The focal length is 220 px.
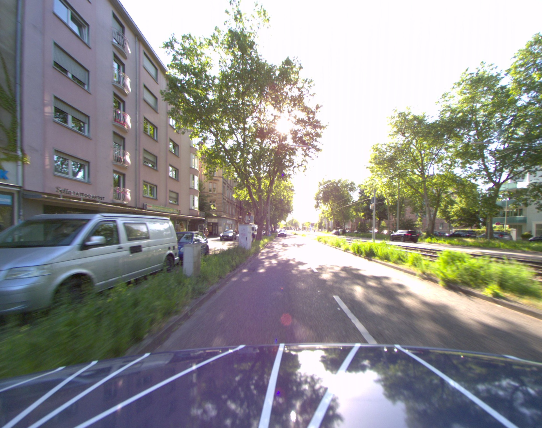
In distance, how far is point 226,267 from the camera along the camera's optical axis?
8.38 metres

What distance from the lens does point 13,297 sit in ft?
11.4

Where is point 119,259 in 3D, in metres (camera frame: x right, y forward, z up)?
(-3.52, 5.37, -1.08)

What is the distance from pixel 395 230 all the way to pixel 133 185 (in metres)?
42.1

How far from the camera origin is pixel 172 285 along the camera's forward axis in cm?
503

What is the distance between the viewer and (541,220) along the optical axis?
3135cm

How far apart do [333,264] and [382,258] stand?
2178 mm

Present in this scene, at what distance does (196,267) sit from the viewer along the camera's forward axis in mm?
6342

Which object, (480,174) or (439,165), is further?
(439,165)

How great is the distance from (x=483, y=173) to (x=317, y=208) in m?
52.9

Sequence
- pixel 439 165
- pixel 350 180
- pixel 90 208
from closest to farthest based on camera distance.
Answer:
pixel 90 208 < pixel 439 165 < pixel 350 180

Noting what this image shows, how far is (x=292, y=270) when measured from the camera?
9.03 metres

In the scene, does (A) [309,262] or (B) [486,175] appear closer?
(A) [309,262]

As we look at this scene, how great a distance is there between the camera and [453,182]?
1176 inches

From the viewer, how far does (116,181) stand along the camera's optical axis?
740 inches

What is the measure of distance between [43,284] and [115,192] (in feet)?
58.1

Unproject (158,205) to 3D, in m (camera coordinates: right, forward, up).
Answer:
(-10.89, 22.68, 0.70)

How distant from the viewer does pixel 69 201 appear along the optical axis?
12584mm

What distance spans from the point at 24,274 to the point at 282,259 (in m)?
10.0

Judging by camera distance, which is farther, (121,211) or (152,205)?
(152,205)

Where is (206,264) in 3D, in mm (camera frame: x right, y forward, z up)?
(-2338, 8265, -1891)

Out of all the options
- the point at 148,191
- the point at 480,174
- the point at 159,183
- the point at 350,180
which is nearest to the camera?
the point at 148,191

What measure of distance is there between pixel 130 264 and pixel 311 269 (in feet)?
20.2
